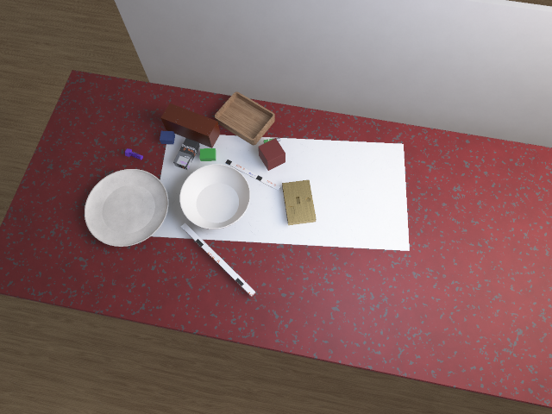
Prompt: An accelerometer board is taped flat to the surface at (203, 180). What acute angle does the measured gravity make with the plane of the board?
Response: Approx. 41°

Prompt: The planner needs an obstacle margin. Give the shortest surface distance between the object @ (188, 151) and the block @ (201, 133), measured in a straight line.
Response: Approx. 8 millimetres

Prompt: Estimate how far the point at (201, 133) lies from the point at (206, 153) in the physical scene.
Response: Approx. 57 millimetres

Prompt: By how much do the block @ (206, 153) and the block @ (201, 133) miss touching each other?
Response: Approx. 9 millimetres

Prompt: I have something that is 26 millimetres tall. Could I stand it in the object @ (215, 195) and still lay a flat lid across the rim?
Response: Yep

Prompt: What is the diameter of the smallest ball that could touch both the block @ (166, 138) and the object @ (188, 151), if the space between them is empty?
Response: Approx. 31 millimetres

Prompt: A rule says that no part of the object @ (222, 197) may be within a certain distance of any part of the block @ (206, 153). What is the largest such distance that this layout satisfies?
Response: Approx. 45 millimetres

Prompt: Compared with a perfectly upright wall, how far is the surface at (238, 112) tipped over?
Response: Approx. 90°

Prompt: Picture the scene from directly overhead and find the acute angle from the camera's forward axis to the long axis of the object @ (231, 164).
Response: Approx. 59°

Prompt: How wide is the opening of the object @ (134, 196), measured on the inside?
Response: Approx. 200 millimetres

